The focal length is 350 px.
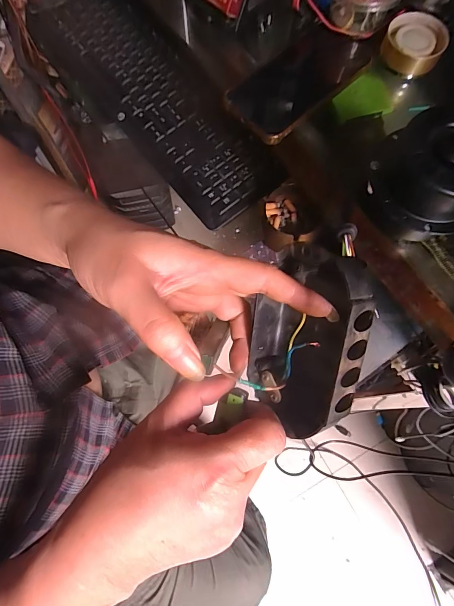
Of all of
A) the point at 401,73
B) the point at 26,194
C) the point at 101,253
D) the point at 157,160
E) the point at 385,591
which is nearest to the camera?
the point at 101,253

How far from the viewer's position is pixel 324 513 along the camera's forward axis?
3.435 feet

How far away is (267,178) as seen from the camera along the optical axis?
19.65 inches

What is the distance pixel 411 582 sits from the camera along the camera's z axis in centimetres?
101.9

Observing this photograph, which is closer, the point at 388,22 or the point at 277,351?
the point at 277,351

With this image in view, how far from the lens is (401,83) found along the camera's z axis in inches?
16.90

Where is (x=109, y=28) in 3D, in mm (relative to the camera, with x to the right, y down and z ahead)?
(-182, -419, 574)

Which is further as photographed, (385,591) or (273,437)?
(385,591)

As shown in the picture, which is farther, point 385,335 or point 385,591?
point 385,591

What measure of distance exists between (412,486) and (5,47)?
166.3 cm

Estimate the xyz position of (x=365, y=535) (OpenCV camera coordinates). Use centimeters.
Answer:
(41.6, 70.4, 101.7)

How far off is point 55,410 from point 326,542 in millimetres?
1078

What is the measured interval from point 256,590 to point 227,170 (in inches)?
23.97

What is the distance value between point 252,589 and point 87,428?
1.159 ft

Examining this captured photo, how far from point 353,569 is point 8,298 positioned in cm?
120.4

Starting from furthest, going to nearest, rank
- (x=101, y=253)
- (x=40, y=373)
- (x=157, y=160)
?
(x=157, y=160)
(x=40, y=373)
(x=101, y=253)

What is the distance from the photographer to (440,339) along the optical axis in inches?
12.87

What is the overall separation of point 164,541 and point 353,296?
0.171 meters

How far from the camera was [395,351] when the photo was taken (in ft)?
1.479

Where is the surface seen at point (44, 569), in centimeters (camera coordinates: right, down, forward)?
(-10.5, 15.3, 18.6)

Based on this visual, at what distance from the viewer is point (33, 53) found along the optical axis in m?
0.651

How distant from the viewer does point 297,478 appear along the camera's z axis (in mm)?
1060

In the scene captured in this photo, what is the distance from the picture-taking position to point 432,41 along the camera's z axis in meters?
0.418
